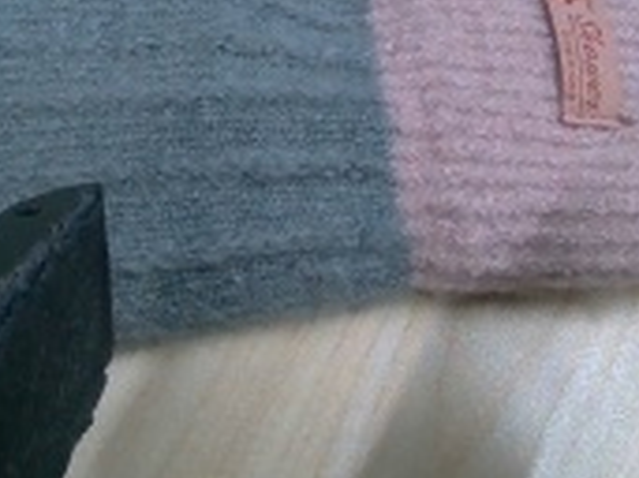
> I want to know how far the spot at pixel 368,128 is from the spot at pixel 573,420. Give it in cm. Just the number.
6
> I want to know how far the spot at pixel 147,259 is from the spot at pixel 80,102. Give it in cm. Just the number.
3
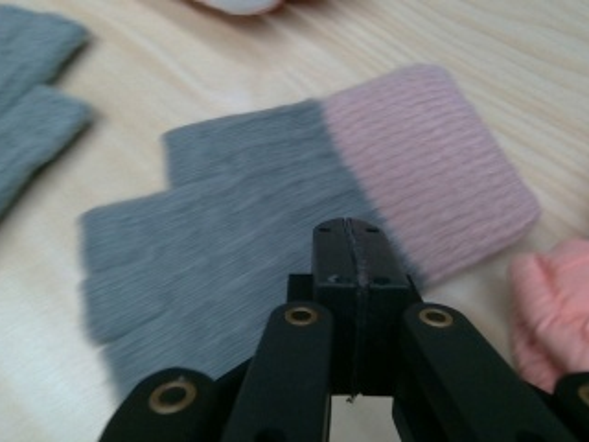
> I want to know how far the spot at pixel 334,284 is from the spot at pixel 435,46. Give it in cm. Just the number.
16
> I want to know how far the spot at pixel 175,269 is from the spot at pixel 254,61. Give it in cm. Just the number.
10
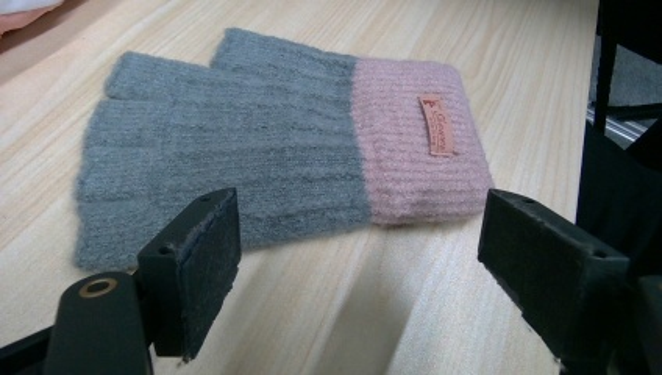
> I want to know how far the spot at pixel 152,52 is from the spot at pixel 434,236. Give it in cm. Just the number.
15
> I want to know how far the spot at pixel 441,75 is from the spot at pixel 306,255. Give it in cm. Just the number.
12
